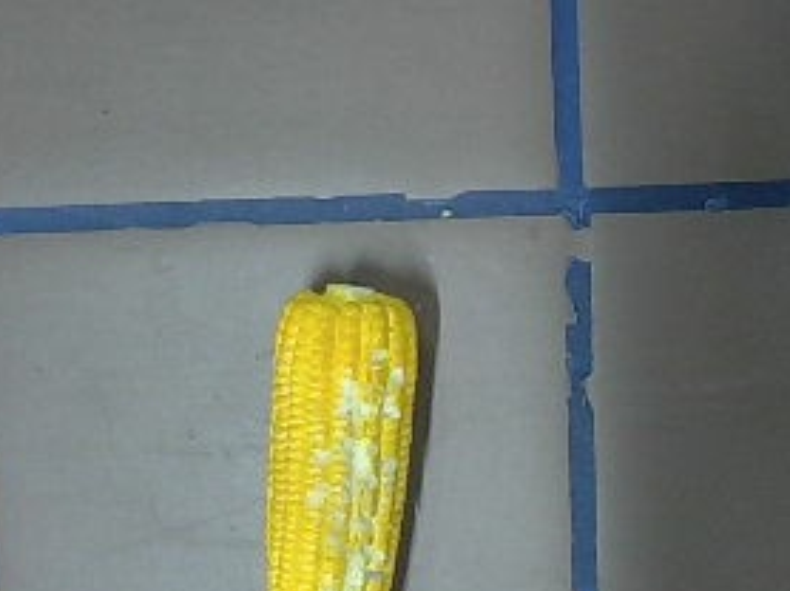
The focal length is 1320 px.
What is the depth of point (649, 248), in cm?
48.7
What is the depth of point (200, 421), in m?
0.505
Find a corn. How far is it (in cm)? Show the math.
Location: (345, 359)
Edge pixels: (268, 522), (399, 529)
Size in pixels = sqrt((399 - 268)^2 + (529 - 522)^2) = 131 px
Actual size: about 4.7 cm
Distance from the camera = focal length * actual size / size in pixels = 1320 * 4.7 / 131 = 47.4 cm
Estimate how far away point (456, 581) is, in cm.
51.2
